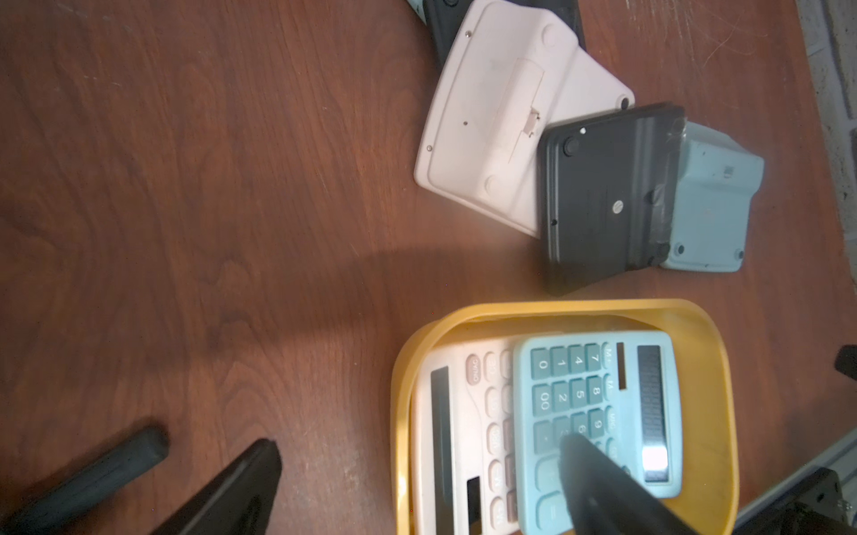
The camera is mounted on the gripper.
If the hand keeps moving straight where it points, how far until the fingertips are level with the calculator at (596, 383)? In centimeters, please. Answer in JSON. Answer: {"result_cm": 7.1}
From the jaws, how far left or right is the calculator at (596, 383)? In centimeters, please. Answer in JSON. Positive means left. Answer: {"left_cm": -10.5}
